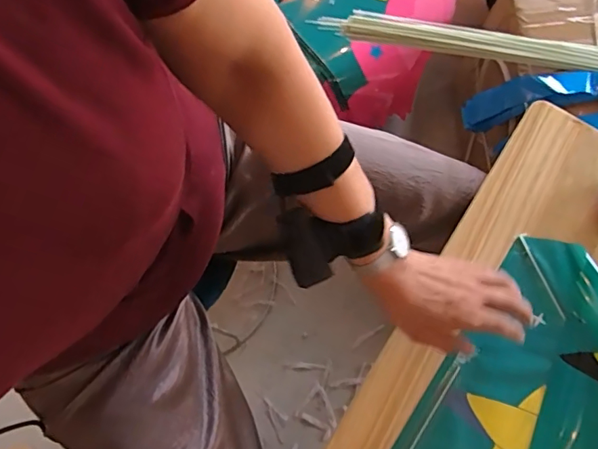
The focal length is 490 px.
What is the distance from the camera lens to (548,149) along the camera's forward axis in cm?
59.0

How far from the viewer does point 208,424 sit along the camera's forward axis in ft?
1.789

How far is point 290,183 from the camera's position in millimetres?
410

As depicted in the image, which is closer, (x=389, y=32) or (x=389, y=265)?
(x=389, y=265)

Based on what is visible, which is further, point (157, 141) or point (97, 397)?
point (97, 397)

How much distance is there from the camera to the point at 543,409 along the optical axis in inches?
20.25

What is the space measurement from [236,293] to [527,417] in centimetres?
69.5

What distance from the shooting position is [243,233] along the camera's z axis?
618 millimetres

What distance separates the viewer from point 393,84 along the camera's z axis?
99.2 centimetres

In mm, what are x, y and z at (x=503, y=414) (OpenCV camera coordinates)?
(222, 207, 514)

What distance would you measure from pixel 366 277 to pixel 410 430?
0.193 metres

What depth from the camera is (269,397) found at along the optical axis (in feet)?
3.423

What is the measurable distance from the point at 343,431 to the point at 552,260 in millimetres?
308

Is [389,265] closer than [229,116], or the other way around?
[229,116]

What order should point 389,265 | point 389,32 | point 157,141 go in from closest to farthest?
point 157,141 < point 389,265 < point 389,32

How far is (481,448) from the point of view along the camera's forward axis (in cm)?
50.9

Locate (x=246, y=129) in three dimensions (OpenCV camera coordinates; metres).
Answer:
(-0.041, -0.074, 0.386)

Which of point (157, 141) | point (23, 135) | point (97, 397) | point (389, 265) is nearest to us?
point (23, 135)

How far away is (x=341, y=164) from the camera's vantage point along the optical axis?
401 millimetres

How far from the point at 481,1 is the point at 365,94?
1.158 feet

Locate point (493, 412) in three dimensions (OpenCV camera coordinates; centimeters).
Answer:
(21.1, 20.5, 51.4)

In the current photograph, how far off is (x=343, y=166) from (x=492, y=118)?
1.869 ft

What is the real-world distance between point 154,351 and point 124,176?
1.198 feet
